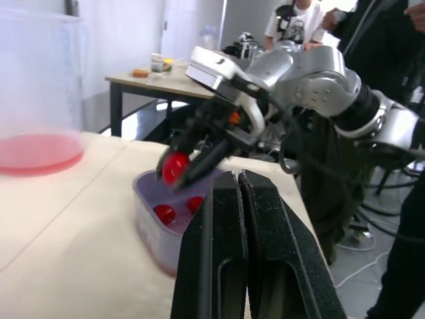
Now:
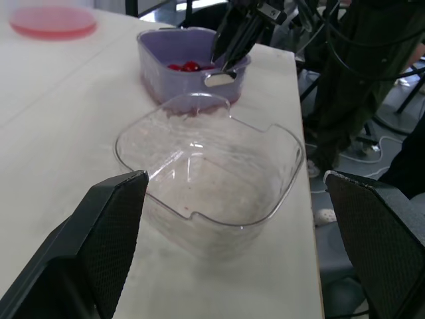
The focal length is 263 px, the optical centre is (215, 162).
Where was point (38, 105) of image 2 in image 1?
[0, 284]
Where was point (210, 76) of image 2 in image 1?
hidden
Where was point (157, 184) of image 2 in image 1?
out of view
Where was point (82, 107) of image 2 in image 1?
[60, 281]
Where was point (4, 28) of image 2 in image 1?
out of view
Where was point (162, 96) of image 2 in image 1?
[162, 258]
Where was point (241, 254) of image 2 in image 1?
out of view
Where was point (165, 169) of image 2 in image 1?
out of view
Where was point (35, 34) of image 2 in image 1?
[13, 171]
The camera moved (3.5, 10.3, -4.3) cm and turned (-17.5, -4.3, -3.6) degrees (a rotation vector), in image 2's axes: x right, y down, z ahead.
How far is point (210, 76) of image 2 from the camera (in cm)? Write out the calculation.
Match in image 1: hidden, so can't triangulate
Depth ~ 34.1 cm
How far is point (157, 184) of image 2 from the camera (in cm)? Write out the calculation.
Match in image 1: out of view, so can't triangulate
Depth ~ 28.7 cm
